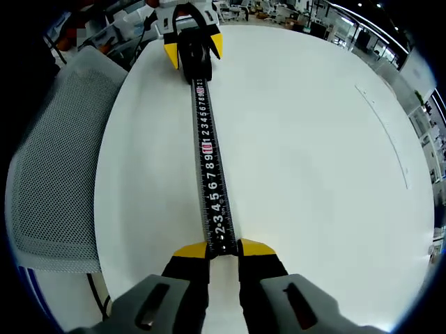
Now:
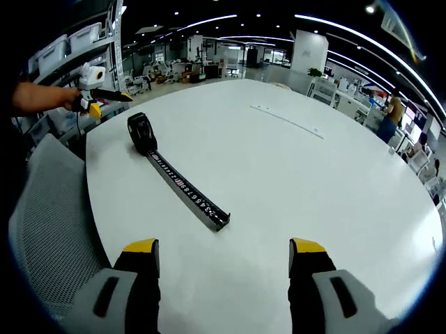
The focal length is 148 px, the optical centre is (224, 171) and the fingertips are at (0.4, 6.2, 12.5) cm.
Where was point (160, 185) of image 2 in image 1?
[186, 130]
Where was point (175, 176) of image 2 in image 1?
[208, 133]
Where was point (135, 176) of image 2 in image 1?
[168, 107]
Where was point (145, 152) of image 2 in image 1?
[190, 79]
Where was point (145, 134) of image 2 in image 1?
[194, 55]
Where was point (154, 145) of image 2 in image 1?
[206, 74]
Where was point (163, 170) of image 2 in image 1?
[197, 114]
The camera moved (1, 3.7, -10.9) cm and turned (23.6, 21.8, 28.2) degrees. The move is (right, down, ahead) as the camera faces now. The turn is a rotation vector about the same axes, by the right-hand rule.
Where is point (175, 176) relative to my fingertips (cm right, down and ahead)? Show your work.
Match in image 1: (208, 133)
Lens distortion: small
With the camera's turn undone = (208, 133) rotated by (-23.6, -21.8, -28.2) degrees = (144, 221)
Disparity in y = 221 − 176 = 45 px
Pixels from centre = 221 − 171 = 50 px
Depth = (focal length × move down − pixels from centre × move ahead) ÷ disparity = (148 × 3.7 − 50 × (-10.9)) ÷ 45 = (547.6 − (-545)) ÷ 45 = 1092.6 ÷ 45 = 24.3 cm
Right of the camera ≈ -8.5 cm
Down from the camera ≈ 0.8 cm
Offset = (right, down, depth) − fingertips = (-8.5, 0.8, 24.3) − (0.4, 6.2, 12.5) = (-8.9, -5.4, 11.8) cm
Is that point where the fingertips would close? no
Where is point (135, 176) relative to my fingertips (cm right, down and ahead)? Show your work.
Match in image 1: (168, 107)
Lens distortion: significant, but it mostly cancels in the depth
With the camera's turn undone = (168, 107) rotated by (-23.6, -21.8, -28.2) degrees = (80, 218)
Disparity in x = 80 − 135 = -55 px
Pixels from centre = 80 − 224 = -144 px
Depth = (focal length × move right − pixels from centre × move ahead) ÷ disparity = (148 × 1 − (-144) × (-10.9)) ÷ (-55) = (148 − 1569.6) ÷ (-55) = -1421.6 ÷ (-55) = 25.8 cm
Right of the camera ≈ -18.0 cm
Down from the camera ≈ 0.9 cm
Offset = (right, down, depth) − fingertips = (-18.0, 0.9, 25.8) − (0.4, 6.2, 12.5) = (-18.4, -5.3, 13.3) cm
Is that point where the fingertips would close? no
